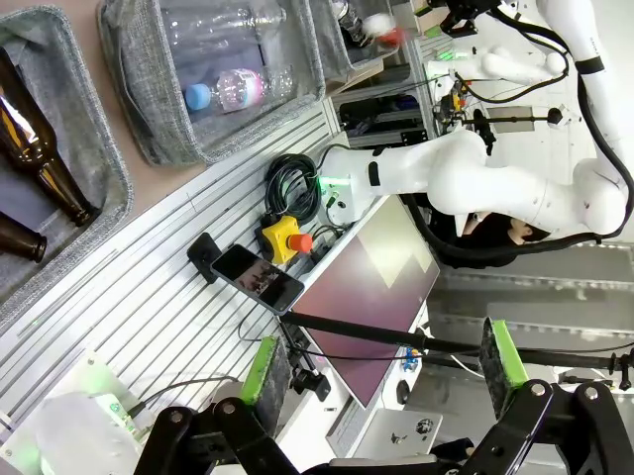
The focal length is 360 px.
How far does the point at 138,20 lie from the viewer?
25.8 cm

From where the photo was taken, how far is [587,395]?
0.078 m

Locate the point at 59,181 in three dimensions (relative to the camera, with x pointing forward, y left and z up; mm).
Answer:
(262, 232, 55)

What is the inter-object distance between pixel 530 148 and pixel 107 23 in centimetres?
350.5

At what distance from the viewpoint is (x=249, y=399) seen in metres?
0.103

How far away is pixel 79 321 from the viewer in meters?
0.432

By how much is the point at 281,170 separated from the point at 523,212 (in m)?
0.507

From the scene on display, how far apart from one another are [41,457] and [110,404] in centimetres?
15.0

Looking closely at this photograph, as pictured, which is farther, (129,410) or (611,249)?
(611,249)

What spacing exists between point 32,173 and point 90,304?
0.875 feet

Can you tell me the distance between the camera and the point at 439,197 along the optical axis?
0.687 metres

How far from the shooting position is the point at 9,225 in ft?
0.769

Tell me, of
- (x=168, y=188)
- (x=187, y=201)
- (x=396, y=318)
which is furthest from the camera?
(x=396, y=318)

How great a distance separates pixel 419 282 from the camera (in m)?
1.120

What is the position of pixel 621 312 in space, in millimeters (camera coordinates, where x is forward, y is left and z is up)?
(2218, -2586, -589)

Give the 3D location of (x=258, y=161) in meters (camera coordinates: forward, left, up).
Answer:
(0.727, 0.123, 0.168)

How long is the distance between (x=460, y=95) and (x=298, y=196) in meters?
1.553

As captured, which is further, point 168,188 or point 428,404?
point 428,404

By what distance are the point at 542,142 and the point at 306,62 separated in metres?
3.176

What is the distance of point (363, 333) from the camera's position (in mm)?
551

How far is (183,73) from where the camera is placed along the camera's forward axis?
394 mm

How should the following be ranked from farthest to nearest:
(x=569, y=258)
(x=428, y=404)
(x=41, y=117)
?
(x=569, y=258) > (x=428, y=404) > (x=41, y=117)

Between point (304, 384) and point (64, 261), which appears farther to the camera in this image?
point (304, 384)
